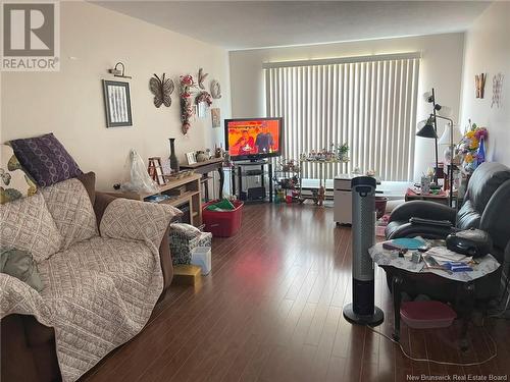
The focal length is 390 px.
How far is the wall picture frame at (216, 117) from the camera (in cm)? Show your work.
Endpoints: (215, 107), (216, 127)
Physical span ≈ 29.9 cm
Span in pixels = sqrt((216 - 215)^2 + (127 - 107)^2) = 20 px
Depth = focal length * physical span / span in pixels = 390 * 29.9 / 20 = 583.0 cm
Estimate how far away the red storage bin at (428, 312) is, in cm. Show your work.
Endpoints: (400, 313), (456, 314)
Physical span ≈ 35.6 cm
Span in pixels = sqrt((456 - 400)^2 + (314 - 313)^2) = 56 px
Depth = focal length * physical span / span in pixels = 390 * 35.6 / 56 = 247.9 cm
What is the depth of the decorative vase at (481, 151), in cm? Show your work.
Endpoints: (481, 137), (481, 164)
Physical span ≈ 25.5 cm
Span in pixels = 164 - 137 = 27 px
Depth = focal length * physical span / span in pixels = 390 * 25.5 / 27 = 368.3 cm
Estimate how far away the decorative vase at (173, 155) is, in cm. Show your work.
Endpoints: (170, 137), (175, 172)
Physical span ≈ 39.9 cm
Span in pixels = sqrt((175 - 170)^2 + (172 - 137)^2) = 35 px
Depth = focal length * physical span / span in pixels = 390 * 39.9 / 35 = 444.6 cm
